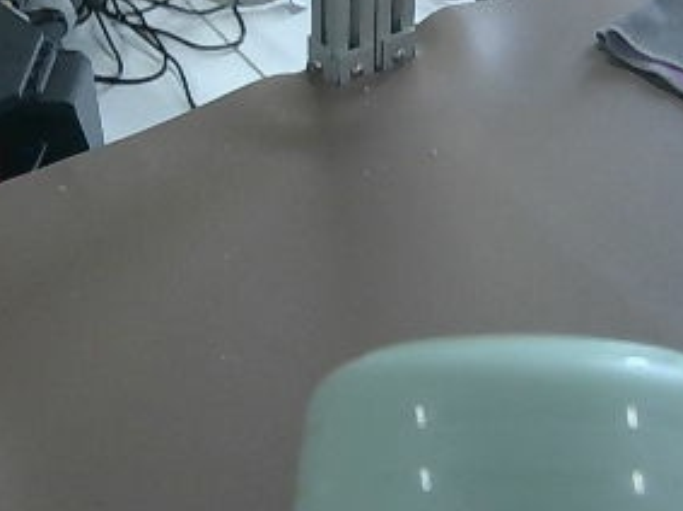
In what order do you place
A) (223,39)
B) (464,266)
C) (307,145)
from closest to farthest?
(464,266) < (307,145) < (223,39)

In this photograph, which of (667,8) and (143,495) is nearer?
(143,495)

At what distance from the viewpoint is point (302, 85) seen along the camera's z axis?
0.707 m

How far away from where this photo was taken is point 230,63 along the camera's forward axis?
90.7cm

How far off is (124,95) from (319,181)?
29.3 cm

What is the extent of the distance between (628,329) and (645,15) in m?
0.287

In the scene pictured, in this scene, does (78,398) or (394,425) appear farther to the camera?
(78,398)

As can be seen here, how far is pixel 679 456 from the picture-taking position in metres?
0.114

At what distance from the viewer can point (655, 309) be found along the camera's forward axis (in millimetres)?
572

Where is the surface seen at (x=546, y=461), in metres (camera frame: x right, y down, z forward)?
(0.020, 0.020, 0.110)

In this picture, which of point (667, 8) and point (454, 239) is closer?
point (454, 239)

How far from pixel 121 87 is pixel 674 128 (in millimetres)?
431

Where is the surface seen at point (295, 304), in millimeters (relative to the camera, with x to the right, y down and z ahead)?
(-23, 24, 576)

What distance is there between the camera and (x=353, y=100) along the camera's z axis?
2.290 feet

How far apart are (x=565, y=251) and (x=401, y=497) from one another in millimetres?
505

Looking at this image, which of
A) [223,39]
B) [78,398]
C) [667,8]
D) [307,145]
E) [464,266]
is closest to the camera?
[78,398]

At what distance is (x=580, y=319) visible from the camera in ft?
1.864

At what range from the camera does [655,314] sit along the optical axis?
0.569 m

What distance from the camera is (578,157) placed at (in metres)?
0.659

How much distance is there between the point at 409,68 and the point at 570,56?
0.366 ft

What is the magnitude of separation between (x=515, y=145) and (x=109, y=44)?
0.406m

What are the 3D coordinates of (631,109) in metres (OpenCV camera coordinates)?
(0.183, -0.092, 0.693)

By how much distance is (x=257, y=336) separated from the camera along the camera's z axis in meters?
0.561
